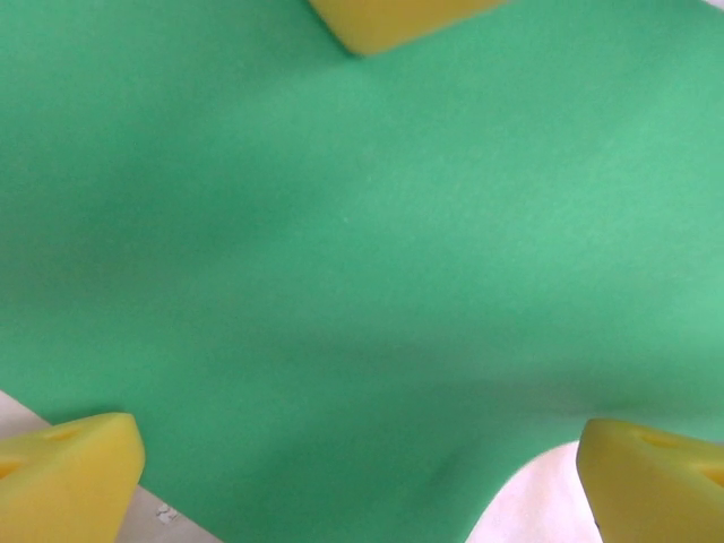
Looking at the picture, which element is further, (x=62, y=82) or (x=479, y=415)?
(x=479, y=415)

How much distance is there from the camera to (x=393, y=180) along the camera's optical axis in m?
0.11

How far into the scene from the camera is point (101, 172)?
0.10 m

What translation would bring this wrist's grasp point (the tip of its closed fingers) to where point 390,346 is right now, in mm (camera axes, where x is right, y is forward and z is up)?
(8, 14, 17)

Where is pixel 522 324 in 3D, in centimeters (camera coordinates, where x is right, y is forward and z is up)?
(4.2, 11.1, -1.2)

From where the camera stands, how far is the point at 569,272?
0.11 m

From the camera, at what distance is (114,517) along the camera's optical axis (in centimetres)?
8.6

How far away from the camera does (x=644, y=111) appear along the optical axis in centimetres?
11.3

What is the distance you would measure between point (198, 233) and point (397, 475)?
75mm

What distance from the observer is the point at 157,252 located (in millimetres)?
98

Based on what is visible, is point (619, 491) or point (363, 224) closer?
point (619, 491)

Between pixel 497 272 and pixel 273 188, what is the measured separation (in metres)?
0.06

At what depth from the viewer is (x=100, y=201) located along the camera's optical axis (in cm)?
9.5

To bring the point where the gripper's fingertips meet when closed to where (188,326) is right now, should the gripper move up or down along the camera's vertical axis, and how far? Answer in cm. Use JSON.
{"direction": "up", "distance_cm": 2.3}

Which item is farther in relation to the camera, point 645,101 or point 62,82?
point 645,101

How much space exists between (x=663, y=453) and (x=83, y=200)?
0.12 meters

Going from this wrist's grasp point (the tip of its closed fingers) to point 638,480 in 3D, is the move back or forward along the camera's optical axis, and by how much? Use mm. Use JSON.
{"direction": "back", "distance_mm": 19}

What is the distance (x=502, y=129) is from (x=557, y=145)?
1.5cm

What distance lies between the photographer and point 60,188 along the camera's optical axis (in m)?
0.09

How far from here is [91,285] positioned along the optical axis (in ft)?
0.31

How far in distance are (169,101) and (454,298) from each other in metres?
0.08

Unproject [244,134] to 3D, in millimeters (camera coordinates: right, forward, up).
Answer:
(-25, 102, 32)

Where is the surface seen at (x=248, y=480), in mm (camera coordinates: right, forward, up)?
(-24, 100, -46)

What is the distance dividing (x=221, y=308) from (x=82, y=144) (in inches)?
1.80

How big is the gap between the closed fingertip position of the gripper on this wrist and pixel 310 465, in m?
0.02
